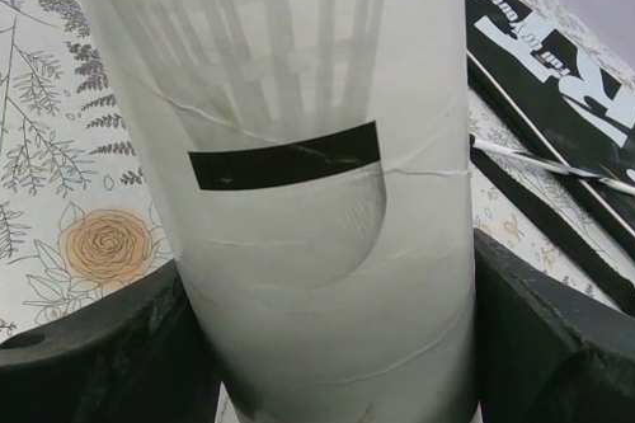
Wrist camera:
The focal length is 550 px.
The thin black strap located at x=620, y=288 lies roughly 11.6in from the fingertips.
